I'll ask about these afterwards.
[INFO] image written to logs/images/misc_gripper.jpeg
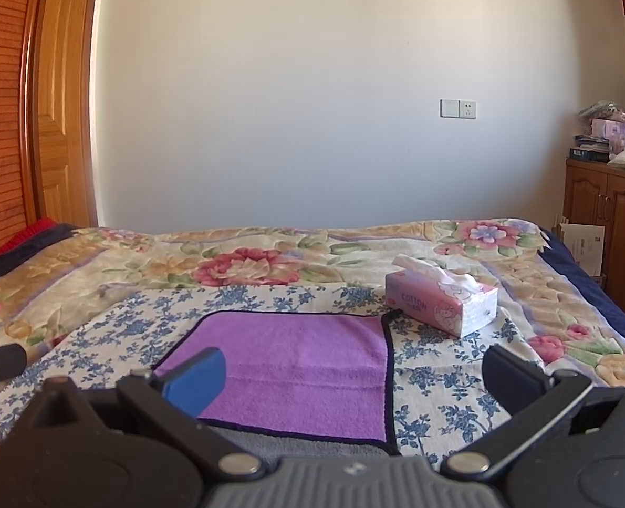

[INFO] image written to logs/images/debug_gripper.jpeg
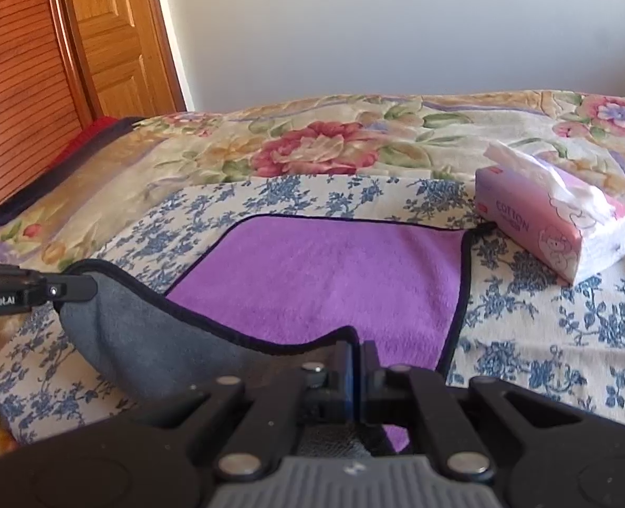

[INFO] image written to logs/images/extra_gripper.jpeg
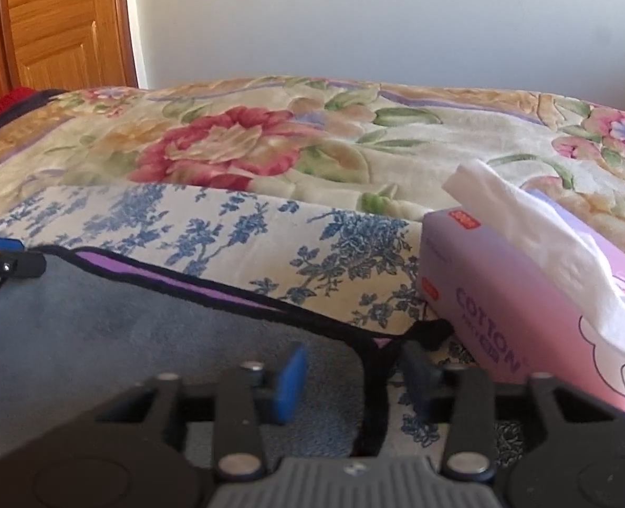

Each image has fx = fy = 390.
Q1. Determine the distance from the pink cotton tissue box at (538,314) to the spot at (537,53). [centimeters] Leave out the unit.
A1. 137

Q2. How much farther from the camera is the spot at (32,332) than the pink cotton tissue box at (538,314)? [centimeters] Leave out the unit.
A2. 7

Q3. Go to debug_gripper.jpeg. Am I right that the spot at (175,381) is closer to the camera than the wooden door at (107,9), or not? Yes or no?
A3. yes

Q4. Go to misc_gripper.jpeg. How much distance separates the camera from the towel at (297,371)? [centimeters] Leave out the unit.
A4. 45

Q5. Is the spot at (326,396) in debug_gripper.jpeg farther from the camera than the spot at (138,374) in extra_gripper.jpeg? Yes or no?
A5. no

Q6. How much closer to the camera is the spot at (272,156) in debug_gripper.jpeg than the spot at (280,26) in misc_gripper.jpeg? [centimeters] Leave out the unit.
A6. 93

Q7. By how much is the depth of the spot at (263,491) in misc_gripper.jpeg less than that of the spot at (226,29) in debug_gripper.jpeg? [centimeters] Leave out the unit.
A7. 164

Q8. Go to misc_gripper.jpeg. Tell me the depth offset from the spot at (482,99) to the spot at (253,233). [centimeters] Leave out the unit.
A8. -50

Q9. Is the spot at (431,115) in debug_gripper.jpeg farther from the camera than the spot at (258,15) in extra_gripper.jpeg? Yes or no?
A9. no

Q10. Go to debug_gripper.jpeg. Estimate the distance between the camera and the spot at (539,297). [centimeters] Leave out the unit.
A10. 29

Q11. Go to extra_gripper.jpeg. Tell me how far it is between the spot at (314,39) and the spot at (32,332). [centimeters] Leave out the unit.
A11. 147

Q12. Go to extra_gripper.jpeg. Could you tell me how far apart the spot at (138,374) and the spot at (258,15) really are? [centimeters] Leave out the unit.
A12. 159

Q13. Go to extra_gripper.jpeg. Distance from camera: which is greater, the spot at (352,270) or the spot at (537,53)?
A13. spot at (537,53)

